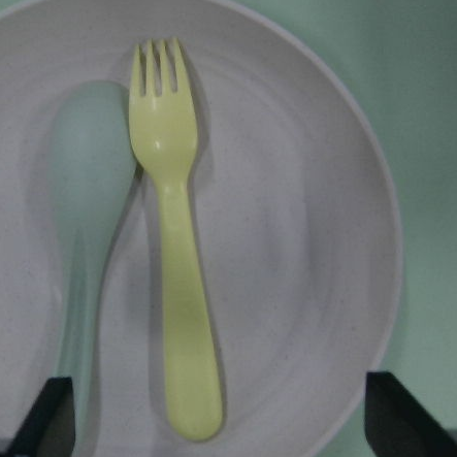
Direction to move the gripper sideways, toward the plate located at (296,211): right.
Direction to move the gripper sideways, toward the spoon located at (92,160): left.
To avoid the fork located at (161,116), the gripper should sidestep right.
